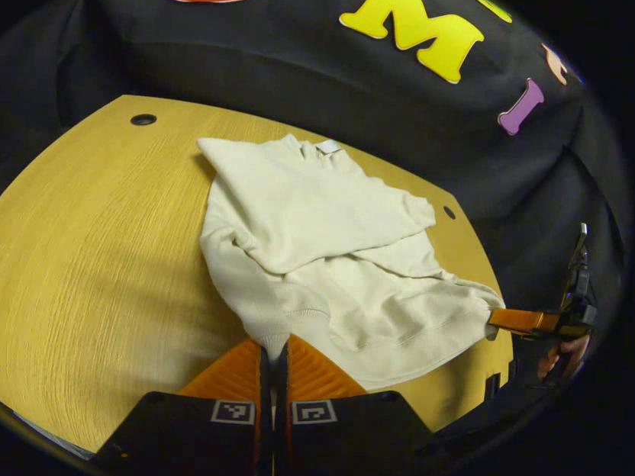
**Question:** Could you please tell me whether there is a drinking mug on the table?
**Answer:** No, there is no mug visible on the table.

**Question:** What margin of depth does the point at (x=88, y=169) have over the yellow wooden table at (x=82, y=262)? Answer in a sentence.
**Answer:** The depth gap between the yellow wooden table at (x=82, y=262) and the farther point at (x=88, y=169) is 5.9 centimeters.

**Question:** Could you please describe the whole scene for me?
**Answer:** A cream-colored garment lies partly folded on a light wooden table, with a gripper with orange fingers holding its near edge and another orange-tipped gripper at its right side. Behind the table hangs a dark cloth decorated with colorful letters, including a yellow M and a purple I. A hand is partly visible near the gripper on the right.

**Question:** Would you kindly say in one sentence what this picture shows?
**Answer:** The picture shows two grippers with orange fingers handling a cream-colored piece of clothing on a wooden table in front of a dark backdrop.

